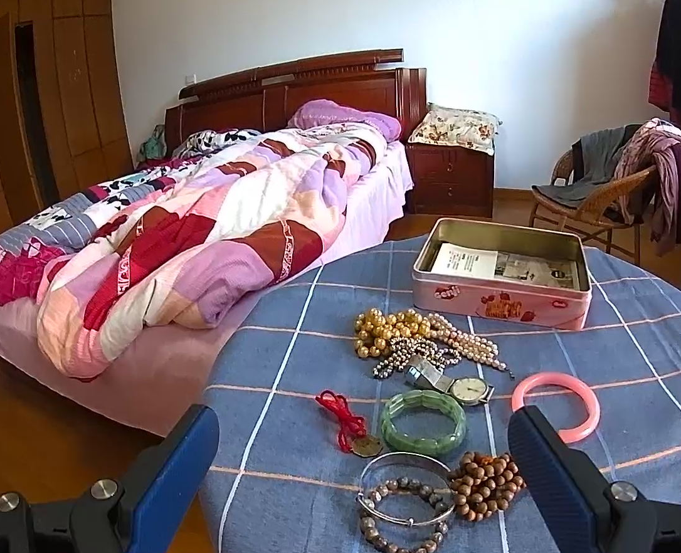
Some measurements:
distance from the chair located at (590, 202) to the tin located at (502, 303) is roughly 100.4 cm
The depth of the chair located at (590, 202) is 108.0 cm.
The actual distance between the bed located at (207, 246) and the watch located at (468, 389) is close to 61.9 cm.
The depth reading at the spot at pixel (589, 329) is 35.2 cm.
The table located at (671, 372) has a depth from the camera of 26.5 cm.
